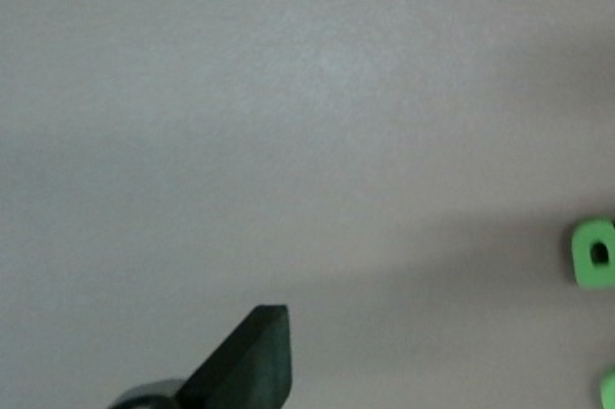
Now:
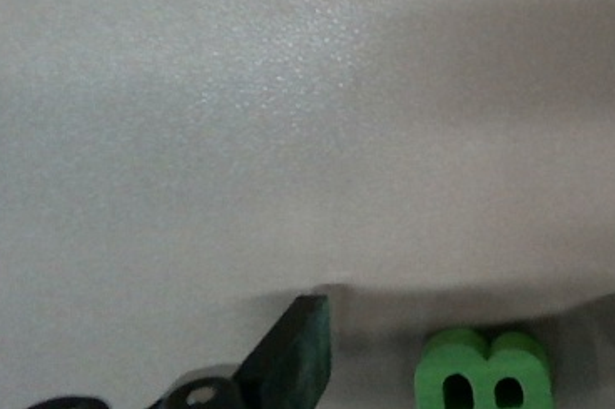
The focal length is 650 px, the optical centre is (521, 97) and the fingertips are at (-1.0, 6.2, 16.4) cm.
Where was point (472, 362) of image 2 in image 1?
[608, 233]
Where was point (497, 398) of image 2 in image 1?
out of view
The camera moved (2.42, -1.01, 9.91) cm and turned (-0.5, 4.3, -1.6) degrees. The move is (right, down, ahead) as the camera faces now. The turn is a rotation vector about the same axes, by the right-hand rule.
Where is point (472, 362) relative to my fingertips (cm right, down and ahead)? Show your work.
Same point in image 1: (608, 233)
Lens distortion: small
With the camera's turn undone = (608, 233) rotated by (0.5, -4.3, 1.6) degrees = (555, 228)
Disparity in y = 228 − 362 = -134 px
Pixels from centre = 228 − 97 = 131 px
Depth = (focal length × move down − pixels from centre × move ahead) ÷ disparity = (650 × (-1.01) − 131 × 9.91) ÷ (-134) = (-656.5 − 1298.21) ÷ (-134) = -1954.71 ÷ (-134) = 14.6 cm
Right of the camera = (x − centre x) × depth ÷ focal length = (472 − 521) × 14.6 ÷ 650 = -1.1 cm
Down from the camera = (y − centre y) × depth ÷ focal length = (362 − 97) × 14.6 ÷ 650 = 6.0 cm
Offset = (right, down, depth) − fingertips = (-1.1, 6.0, 14.6) − (-1.0, 6.2, 16.4) = (-0.1, -0.2, -1.8) cm
Would closing now pinch that exact spot? yes
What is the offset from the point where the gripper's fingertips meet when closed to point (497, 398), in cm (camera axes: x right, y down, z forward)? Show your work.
Same point in image 1: out of view, so can't triangulate
Depth ≈ 14.6 cm
Right of the camera = (x − centre x) × depth ÷ focal length = (497 − 521) × 14.6 ÷ 650 = -0.5 cm
Down from the camera = (y − centre y) × depth ÷ focal length = (398 − 97) × 14.6 ÷ 650 = 6.8 cm
Offset = (right, down, depth) − fingertips = (-0.5, 6.8, 14.6) − (-1.0, 6.2, 16.4) = (0.5, 0.6, -1.8) cm
Would closing now pinch that exact spot? yes
